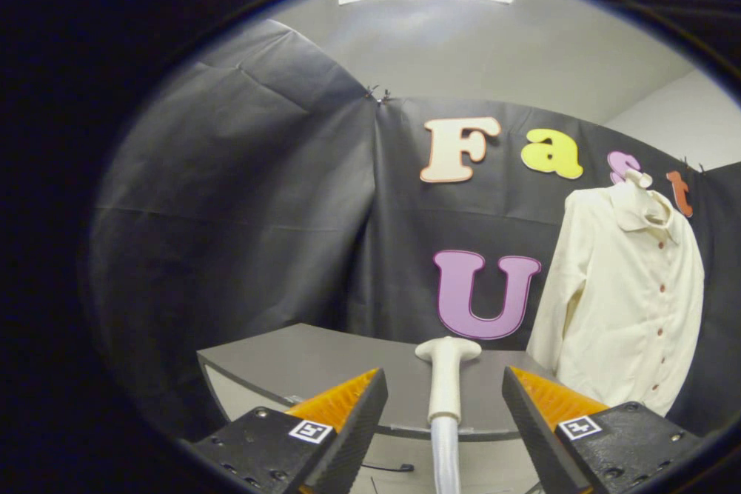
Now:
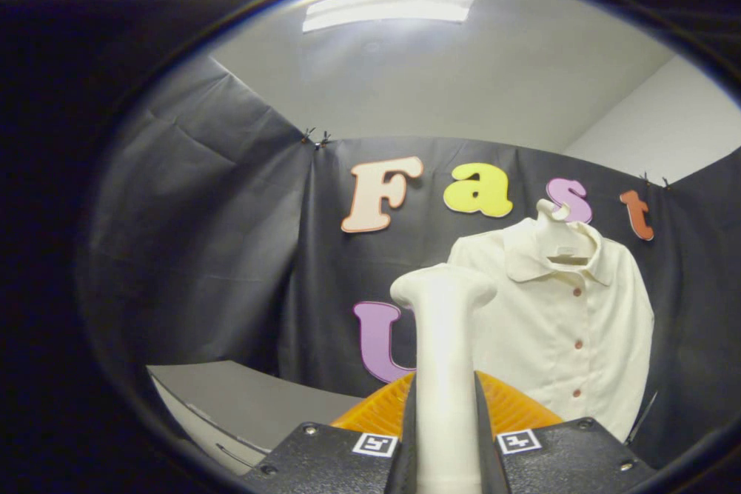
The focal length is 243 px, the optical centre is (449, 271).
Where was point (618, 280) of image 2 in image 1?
[683, 242]
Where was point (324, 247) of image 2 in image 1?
[398, 197]
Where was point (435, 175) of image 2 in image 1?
[510, 136]
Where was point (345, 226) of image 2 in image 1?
[424, 176]
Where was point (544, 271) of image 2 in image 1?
[642, 225]
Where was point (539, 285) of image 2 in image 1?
[637, 236]
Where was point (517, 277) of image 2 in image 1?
[625, 227]
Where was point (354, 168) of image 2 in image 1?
[427, 123]
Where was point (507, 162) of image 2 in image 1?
[573, 132]
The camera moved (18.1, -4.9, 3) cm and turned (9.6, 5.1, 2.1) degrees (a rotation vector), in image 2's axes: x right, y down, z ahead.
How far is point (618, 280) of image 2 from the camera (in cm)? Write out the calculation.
Match in image 1: (683, 242)
Lens distortion: too large to triangulate
Depth by eye ~ 38.2 cm
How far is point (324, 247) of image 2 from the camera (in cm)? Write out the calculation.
Match in image 1: (398, 197)
Lens distortion: too large to triangulate
Depth by eye ~ 70.4 cm
